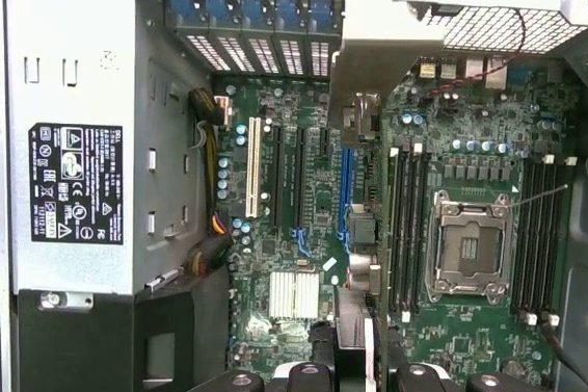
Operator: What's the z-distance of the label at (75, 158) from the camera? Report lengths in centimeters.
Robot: About 21.9 cm.
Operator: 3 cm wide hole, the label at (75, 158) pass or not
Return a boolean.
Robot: False
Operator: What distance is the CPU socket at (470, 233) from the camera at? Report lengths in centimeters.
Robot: About 37.0 cm.
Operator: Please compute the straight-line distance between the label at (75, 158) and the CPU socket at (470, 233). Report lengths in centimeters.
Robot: About 30.8 cm.
